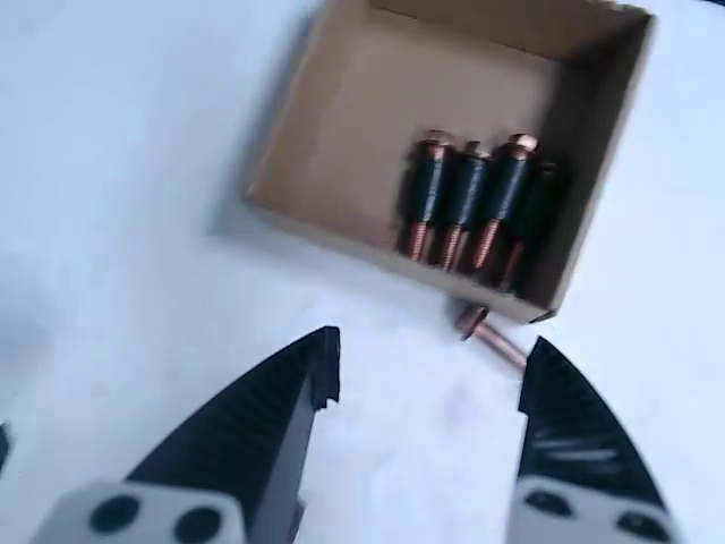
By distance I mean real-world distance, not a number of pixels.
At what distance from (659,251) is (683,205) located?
2.9cm

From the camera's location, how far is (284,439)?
9.6 cm

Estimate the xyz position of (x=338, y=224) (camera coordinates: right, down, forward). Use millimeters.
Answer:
(-20, -27, 284)

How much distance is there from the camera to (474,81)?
29.3cm

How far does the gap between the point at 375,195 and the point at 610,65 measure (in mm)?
144

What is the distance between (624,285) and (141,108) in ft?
0.962

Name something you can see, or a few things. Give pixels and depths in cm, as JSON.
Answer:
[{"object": "matt cardboard box", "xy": [339, 125], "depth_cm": 29.5}]

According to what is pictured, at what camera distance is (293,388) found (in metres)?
0.111

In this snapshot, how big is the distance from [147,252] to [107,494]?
237 millimetres

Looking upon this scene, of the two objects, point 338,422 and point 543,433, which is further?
point 338,422

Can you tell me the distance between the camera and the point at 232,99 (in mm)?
304

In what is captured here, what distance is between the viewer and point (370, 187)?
286mm

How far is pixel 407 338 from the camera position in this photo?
0.891ft

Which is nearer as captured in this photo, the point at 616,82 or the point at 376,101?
the point at 616,82

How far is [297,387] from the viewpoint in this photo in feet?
0.366

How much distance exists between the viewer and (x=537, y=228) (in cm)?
26.3

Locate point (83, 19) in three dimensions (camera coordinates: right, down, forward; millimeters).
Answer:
(-183, -160, 323)
